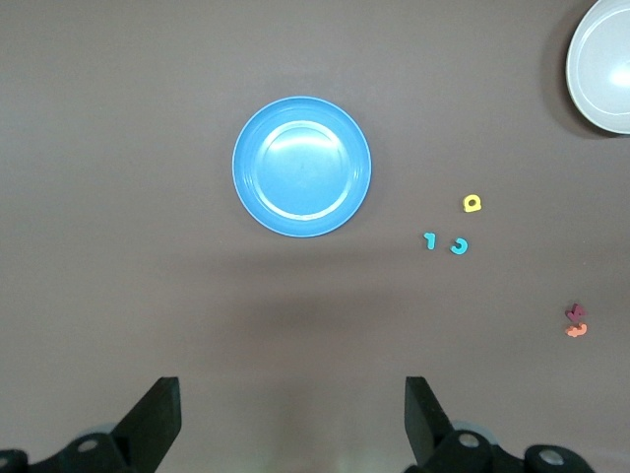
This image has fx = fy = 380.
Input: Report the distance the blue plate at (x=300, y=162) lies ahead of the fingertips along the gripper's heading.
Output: About 40.8 centimetres along the axis.
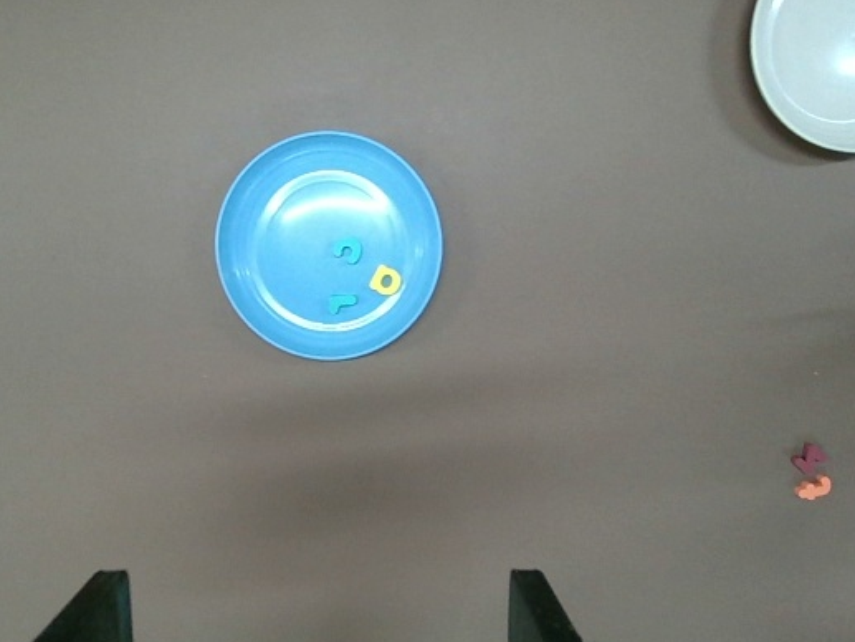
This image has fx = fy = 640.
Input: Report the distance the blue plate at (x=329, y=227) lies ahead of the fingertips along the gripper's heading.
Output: About 42.3 centimetres along the axis.
